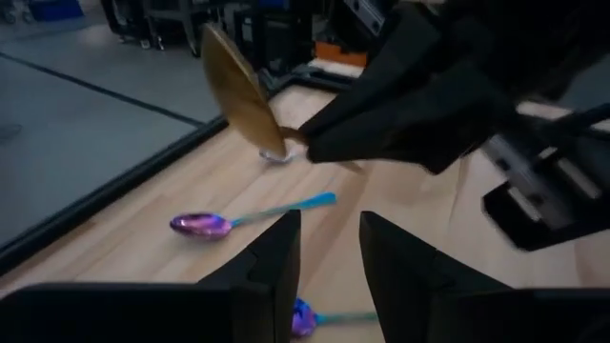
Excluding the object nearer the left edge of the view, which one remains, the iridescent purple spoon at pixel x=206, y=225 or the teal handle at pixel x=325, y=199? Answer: the teal handle
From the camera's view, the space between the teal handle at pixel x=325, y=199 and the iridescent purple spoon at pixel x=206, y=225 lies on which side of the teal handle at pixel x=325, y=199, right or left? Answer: left
